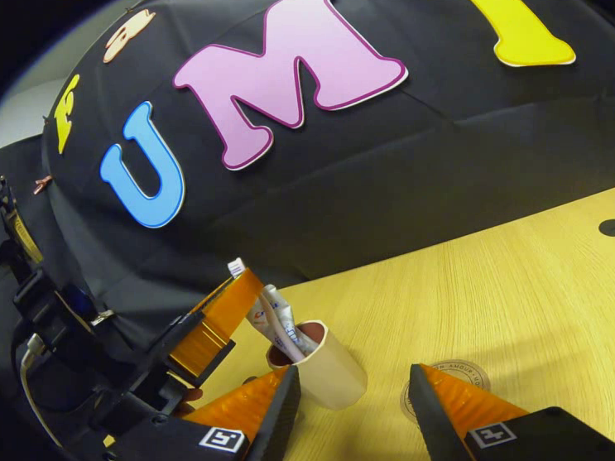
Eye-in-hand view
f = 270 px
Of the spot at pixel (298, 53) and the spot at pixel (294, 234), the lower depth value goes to the spot at pixel (298, 53).
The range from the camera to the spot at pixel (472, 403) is 3 inches.
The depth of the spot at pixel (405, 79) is 13 inches.
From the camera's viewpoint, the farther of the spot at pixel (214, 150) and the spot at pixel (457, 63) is the spot at pixel (214, 150).
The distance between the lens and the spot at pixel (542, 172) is 12 inches.
